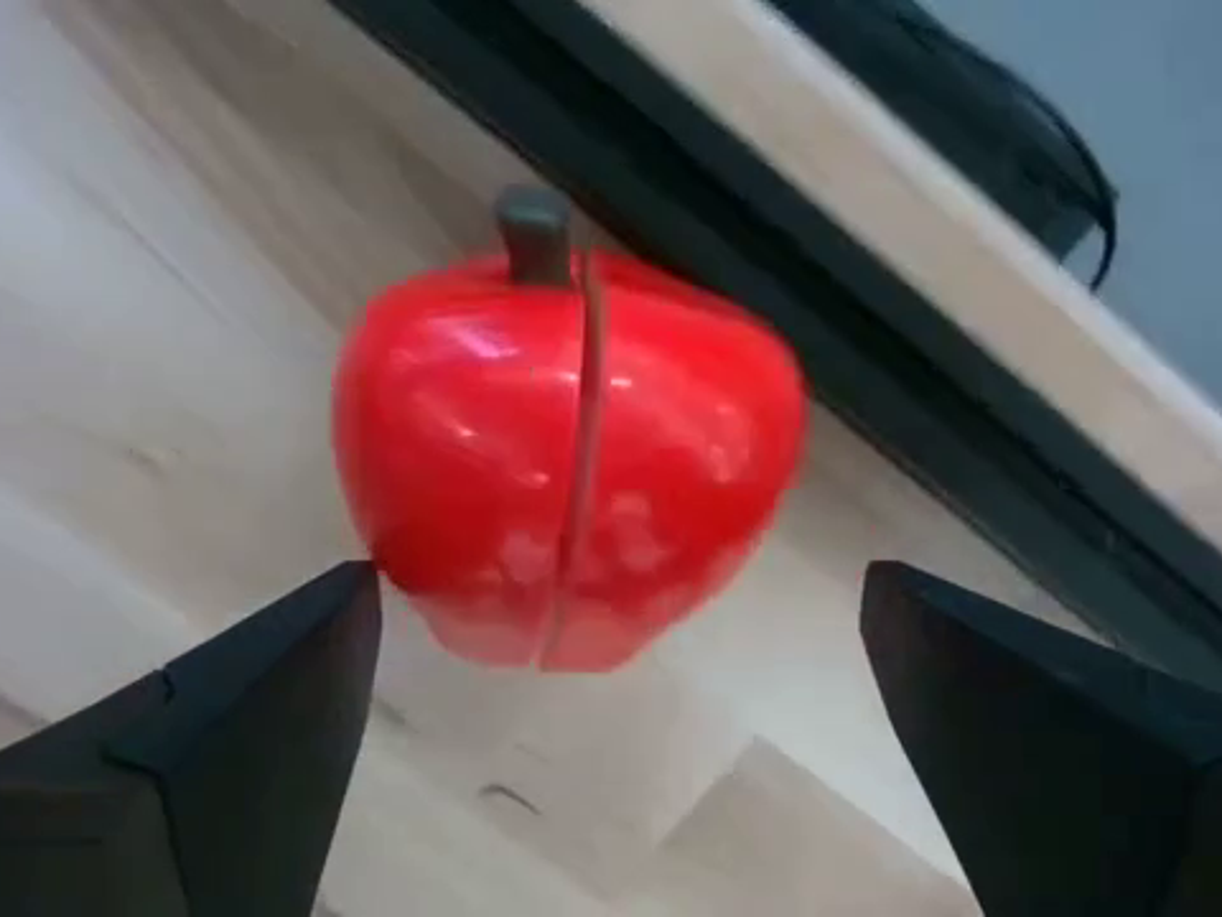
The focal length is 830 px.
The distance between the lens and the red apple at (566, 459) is 9.5 cm.
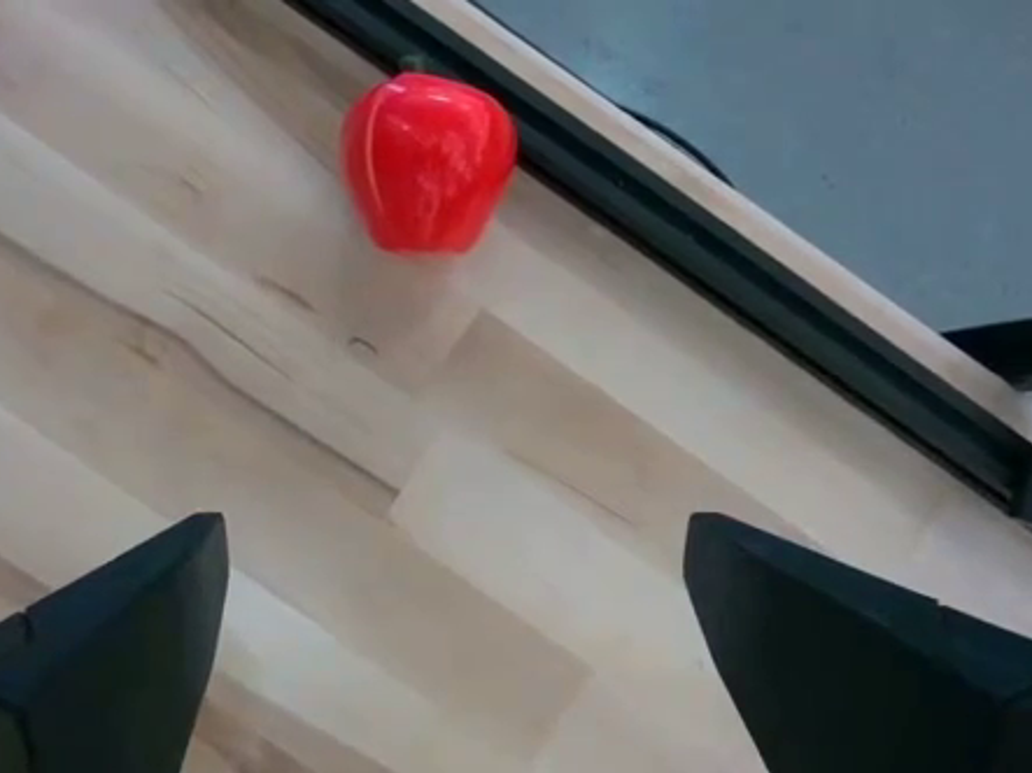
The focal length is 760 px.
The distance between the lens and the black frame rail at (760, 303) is 27.8 cm.
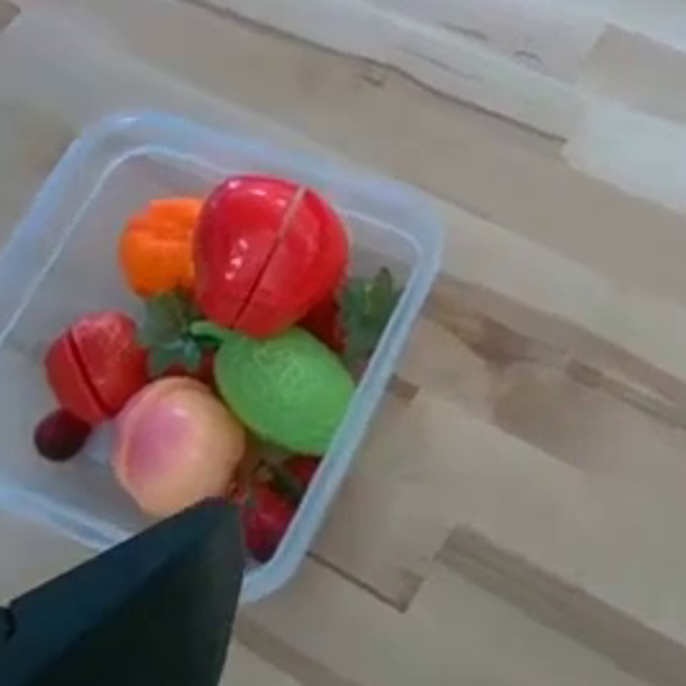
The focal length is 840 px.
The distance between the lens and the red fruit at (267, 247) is 30.8 cm.
